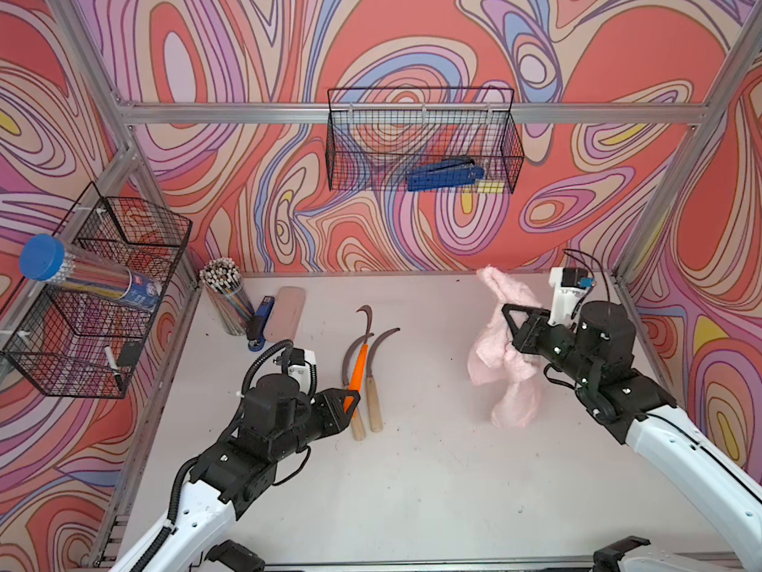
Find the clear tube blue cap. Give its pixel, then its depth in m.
(43, 257), 0.635 m
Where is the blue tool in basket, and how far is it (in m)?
(466, 172), 0.875 m
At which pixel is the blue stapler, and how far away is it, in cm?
(266, 303), 111.7 cm
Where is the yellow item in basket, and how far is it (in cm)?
(485, 187), 86.0 cm
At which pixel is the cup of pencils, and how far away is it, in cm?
(222, 279), 96.6 cm
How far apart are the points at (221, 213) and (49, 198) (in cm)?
40.4
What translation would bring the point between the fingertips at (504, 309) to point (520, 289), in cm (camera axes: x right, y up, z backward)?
2.4, 3.5, 1.6
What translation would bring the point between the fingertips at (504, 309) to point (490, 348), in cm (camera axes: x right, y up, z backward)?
-3.1, -6.4, 3.0
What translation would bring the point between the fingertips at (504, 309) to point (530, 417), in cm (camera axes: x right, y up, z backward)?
5.4, -19.2, -3.1
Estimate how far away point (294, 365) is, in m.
0.689
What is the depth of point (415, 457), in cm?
90.8
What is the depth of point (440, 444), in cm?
92.2
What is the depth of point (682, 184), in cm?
101.6
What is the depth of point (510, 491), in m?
0.864
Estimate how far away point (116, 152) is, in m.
0.928
